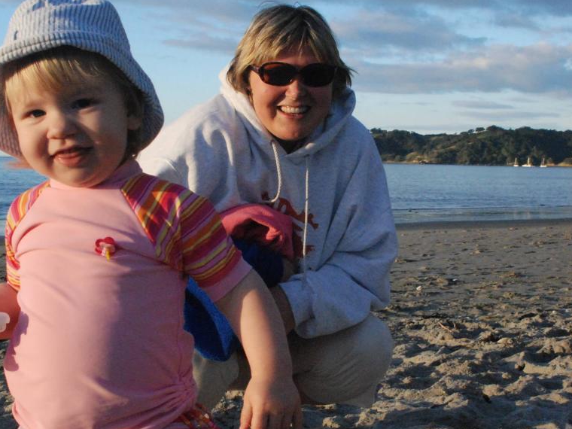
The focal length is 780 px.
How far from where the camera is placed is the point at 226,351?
8.59 ft

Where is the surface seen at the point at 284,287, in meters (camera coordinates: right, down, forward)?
(0.00, 0.27, 2.83)

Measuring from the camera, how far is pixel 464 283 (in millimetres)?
7674

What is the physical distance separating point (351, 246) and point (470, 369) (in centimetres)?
155

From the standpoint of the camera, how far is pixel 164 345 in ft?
6.07

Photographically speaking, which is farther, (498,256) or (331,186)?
(498,256)

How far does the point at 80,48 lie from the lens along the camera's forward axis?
1.90 meters

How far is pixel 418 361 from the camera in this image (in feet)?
14.9

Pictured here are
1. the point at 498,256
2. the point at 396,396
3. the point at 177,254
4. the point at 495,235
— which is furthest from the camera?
the point at 495,235

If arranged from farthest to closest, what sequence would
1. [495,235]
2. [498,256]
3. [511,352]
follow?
[495,235] > [498,256] > [511,352]

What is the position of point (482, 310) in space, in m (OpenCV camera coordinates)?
(1.56, 0.76, 6.21)

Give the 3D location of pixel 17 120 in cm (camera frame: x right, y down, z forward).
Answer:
(-68, -24, 195)

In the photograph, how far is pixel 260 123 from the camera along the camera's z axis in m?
3.04

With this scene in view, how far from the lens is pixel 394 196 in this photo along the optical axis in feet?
96.3

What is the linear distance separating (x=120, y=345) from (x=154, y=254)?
0.77ft

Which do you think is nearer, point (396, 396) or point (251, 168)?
point (251, 168)

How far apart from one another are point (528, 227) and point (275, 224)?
13.5 metres

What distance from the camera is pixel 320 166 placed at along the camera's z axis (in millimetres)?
3133

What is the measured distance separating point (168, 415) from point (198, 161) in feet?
4.33

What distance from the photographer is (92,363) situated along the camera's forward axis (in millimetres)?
1759

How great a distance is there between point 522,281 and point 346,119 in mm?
5264

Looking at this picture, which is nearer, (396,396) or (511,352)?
(396,396)

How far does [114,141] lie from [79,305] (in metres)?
0.41
